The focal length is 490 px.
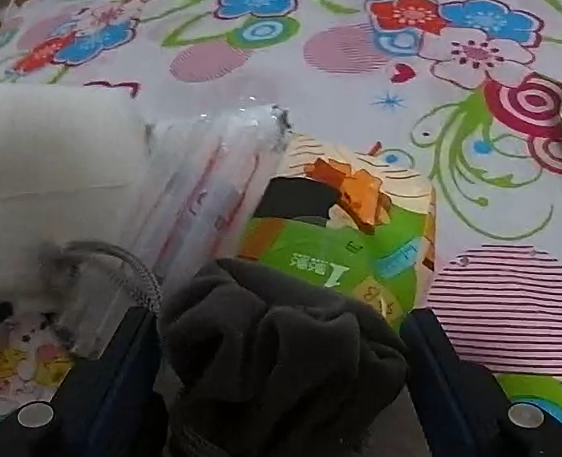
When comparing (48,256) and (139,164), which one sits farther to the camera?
(139,164)

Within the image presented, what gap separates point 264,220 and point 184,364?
5.5cm

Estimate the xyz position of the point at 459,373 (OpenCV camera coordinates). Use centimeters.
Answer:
(3.5, 2.8, 8.9)

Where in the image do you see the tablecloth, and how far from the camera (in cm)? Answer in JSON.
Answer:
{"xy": [364, 29], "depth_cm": 29.3}

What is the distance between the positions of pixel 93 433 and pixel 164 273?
2.54 inches

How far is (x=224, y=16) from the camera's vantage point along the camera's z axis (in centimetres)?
34.5

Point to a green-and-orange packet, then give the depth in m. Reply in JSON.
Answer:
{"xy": [336, 237], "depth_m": 0.142}

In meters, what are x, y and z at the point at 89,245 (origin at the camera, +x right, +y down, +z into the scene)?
(-0.060, 0.006, 0.146)

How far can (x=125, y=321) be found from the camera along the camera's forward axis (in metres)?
0.105

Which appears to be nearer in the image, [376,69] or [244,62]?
[376,69]

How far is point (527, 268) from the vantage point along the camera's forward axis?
157 mm

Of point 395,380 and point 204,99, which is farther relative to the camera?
point 204,99

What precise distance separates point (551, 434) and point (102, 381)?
8.0 cm

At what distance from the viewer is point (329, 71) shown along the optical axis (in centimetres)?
26.3

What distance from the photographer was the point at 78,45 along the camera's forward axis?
36.5 cm

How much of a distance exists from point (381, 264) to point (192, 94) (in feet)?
0.572

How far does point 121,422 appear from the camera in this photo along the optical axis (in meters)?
0.085

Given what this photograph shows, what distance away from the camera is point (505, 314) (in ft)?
0.484

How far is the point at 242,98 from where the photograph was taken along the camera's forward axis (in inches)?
10.14

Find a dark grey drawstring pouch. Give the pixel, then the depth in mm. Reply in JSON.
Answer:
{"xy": [284, 386], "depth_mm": 98}
